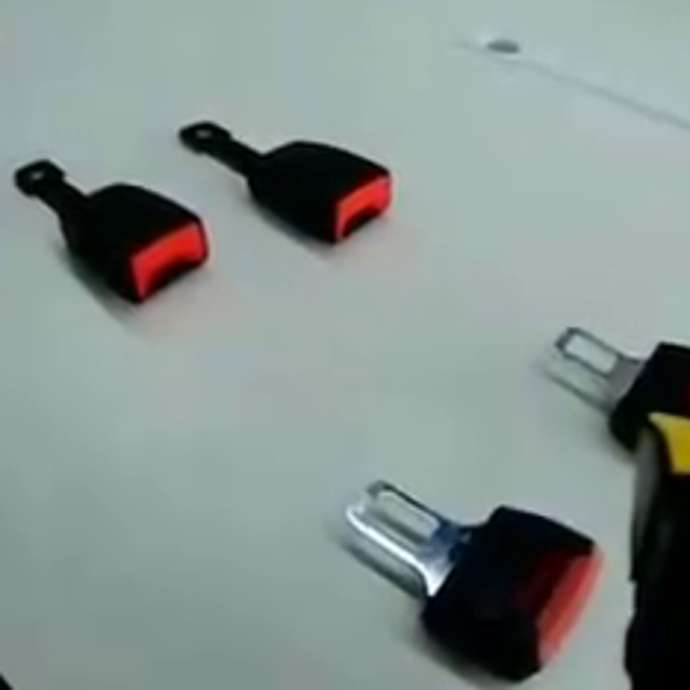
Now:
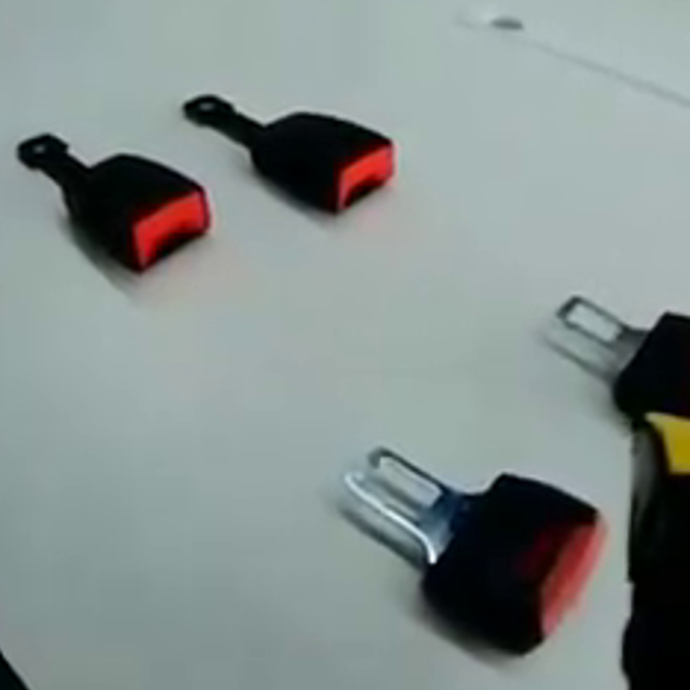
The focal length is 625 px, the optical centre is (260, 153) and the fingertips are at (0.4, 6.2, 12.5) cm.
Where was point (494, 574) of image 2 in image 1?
[491, 605]
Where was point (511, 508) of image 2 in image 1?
[509, 540]
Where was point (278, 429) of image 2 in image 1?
[277, 461]
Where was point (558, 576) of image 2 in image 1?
[554, 609]
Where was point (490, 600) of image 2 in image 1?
[489, 630]
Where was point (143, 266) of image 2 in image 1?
[140, 298]
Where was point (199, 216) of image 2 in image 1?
[196, 247]
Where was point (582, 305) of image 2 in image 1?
[579, 335]
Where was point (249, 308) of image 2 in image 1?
[247, 339]
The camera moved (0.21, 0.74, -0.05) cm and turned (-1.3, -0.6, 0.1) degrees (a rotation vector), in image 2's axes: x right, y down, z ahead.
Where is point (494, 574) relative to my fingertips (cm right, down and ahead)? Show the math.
Same point in image 1: (491, 605)
Lens distortion: too large to triangulate
Depth by eye ≈ 13.8 cm
Right of the camera ≈ 6.6 cm
Down from the camera ≈ 11.9 cm
From the fingertips = (right, down, depth) - fingertips = (6.6, 11.9, 13.8) - (0.4, 6.2, 12.5) = (6.2, 5.7, 1.3) cm
If I closed now, would that point be between the fingertips? no
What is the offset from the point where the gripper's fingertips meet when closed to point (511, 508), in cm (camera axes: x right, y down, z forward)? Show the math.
Same point in image 1: (509, 540)
Lens distortion: too large to triangulate
Depth by eye ≈ 15.7 cm
Right of the camera ≈ 7.6 cm
Down from the camera ≈ 10.8 cm
From the fingertips = (right, down, depth) - fingertips = (7.6, 10.8, 15.7) - (0.4, 6.2, 12.5) = (7.2, 4.6, 3.2) cm
If I closed now, would that point be between the fingertips? no
